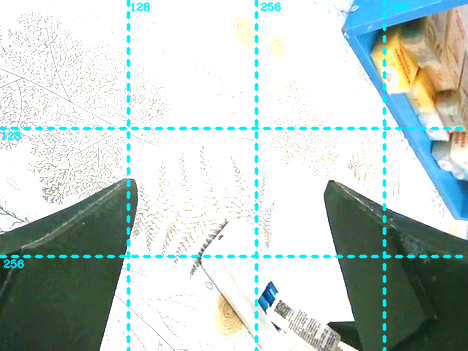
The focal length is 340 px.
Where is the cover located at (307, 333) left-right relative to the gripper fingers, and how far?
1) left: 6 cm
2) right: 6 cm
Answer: 2
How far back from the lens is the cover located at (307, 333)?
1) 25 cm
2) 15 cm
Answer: 1
